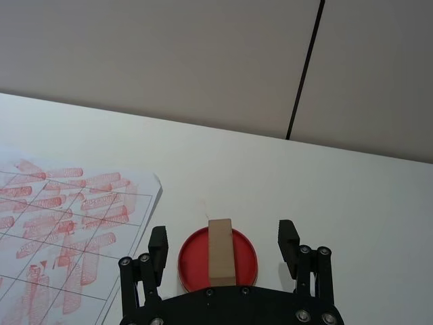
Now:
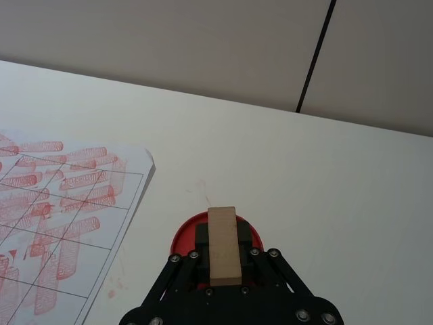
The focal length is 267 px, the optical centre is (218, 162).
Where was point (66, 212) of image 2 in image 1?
[87, 228]
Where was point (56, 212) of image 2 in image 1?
[78, 228]
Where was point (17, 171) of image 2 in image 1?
[44, 194]
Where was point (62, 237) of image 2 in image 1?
[84, 250]
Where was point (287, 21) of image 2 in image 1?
[273, 63]
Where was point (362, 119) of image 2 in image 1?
[345, 143]
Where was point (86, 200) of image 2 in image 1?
[104, 218]
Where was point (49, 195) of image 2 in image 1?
[72, 214]
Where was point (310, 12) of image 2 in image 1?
[292, 56]
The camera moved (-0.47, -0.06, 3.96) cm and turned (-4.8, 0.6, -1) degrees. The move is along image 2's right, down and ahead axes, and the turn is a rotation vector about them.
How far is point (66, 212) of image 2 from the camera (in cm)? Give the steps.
Match in image 1: (87, 228)
Lens distortion: small
Without the rotation = (87, 228) rotated by (4.8, -0.6, 1) degrees = (85, 203)
Shift in x = 85 − 66 = 19 px
Pixels from centre = 85 − 218 = -133 px
Depth = (focal length × move right − pixels from centre × move ahead) ÷ shift = (267 × (-0.47) − (-133) × 3.96) ÷ 19 = (-125.49 − (-526.68)) ÷ 19 = 401.19 ÷ 19 = 21.1 cm
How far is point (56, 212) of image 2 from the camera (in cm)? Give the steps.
Match in image 1: (78, 228)
Lens distortion: small
Without the rotation = (78, 228) rotated by (4.8, -0.6, 1) degrees = (76, 203)
Shift in x = 76 − 56 = 20 px
Pixels from centre = 76 − 218 = -142 px
Depth = (focal length × move right − pixels from centre × move ahead) ÷ shift = (267 × (-0.47) − (-142) × 3.96) ÷ 20 = (-125.49 − (-562.32)) ÷ 20 = 436.83 ÷ 20 = 21.8 cm
